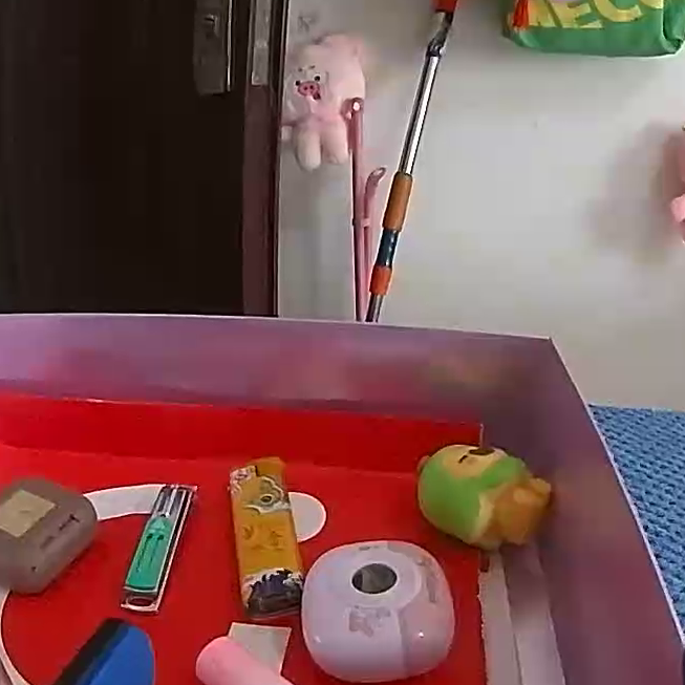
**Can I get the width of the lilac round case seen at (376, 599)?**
approx. 4.5 cm

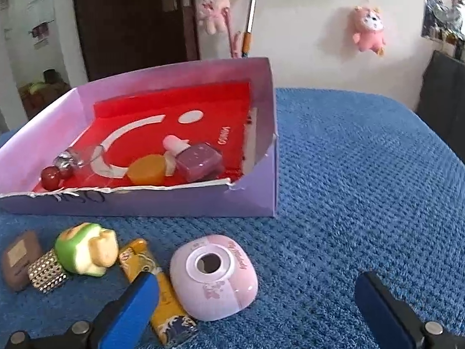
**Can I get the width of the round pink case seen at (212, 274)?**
approx. 4.5 cm

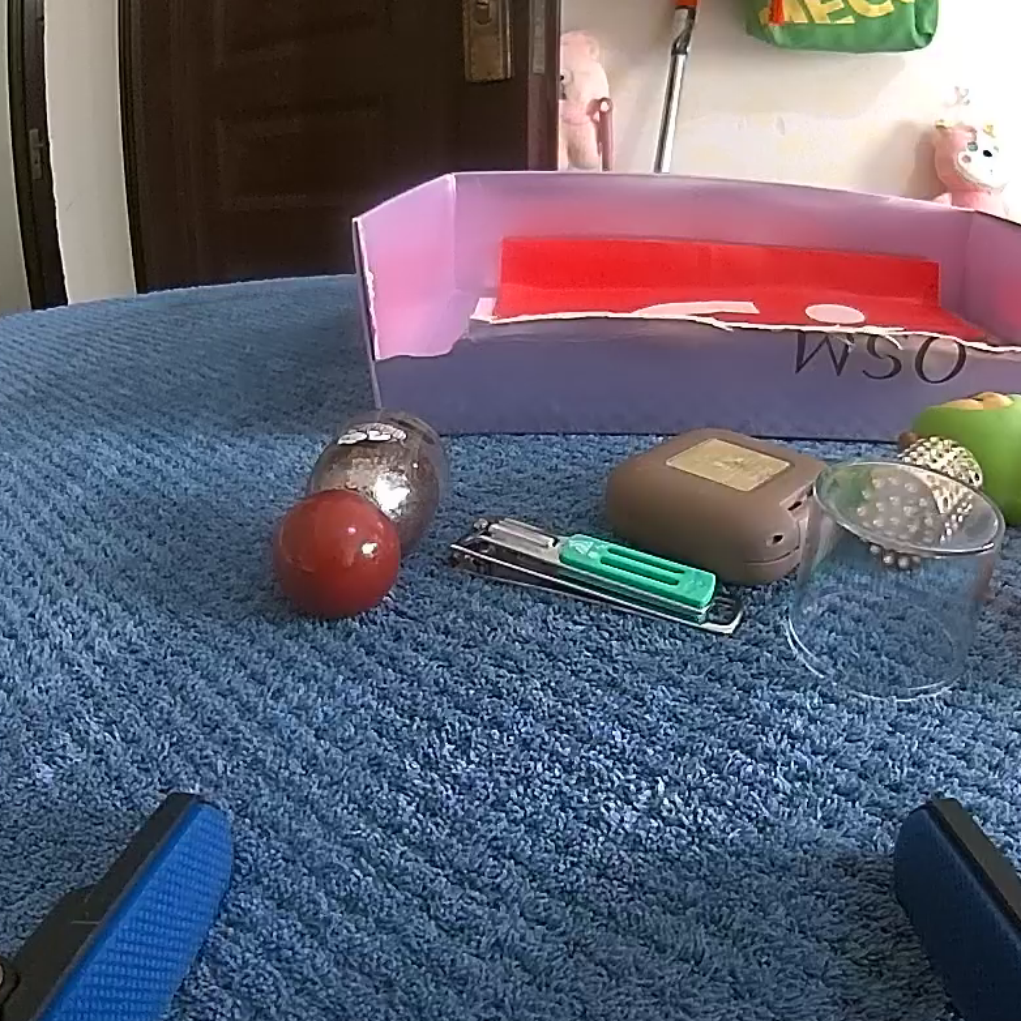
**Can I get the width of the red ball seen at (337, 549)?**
approx. 2.6 cm

